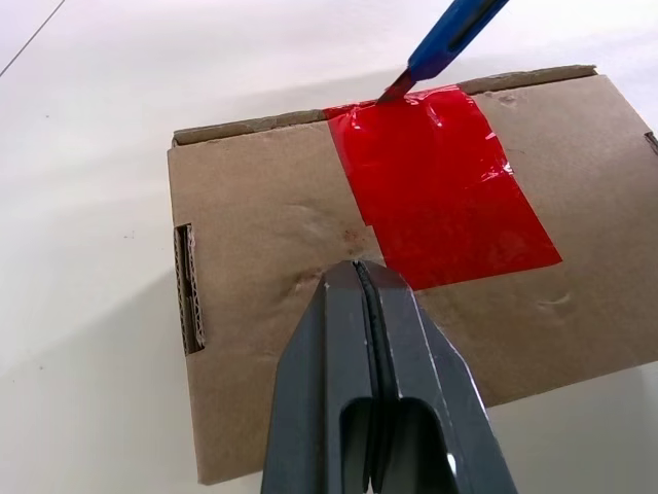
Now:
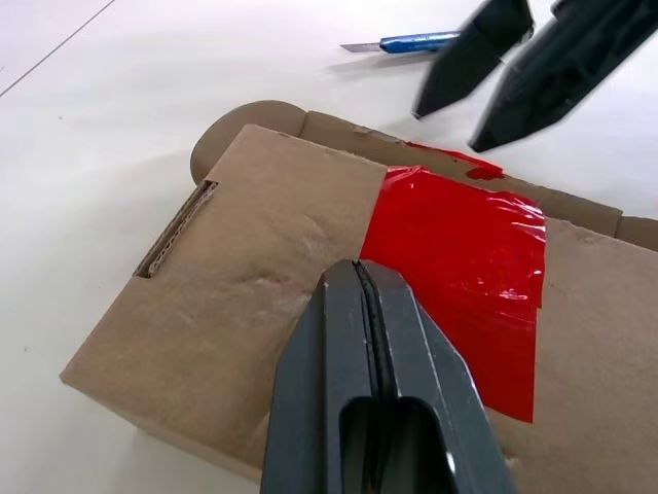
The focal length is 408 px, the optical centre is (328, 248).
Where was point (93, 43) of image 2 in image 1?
[82, 26]
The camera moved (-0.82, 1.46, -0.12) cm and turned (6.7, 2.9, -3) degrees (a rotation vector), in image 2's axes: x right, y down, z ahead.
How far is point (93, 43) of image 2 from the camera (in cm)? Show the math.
Match in image 1: (82, 26)
Lens distortion: small
Without the rotation = (82, 26) rotated by (-6.7, -2.9, 3) degrees = (79, 66)
Disparity in y = 66 - 43 = 23 px
Pixels from centre = 66 - 248 = -182 px
Depth = (focal length × move down - pixels from centre × move ahead) / disparity = (408 × 1.46 - (-182) × (-0.12)) / 23 = (595.68 - 21.84) / 23 = 573.84 / 23 = 24.9 cm
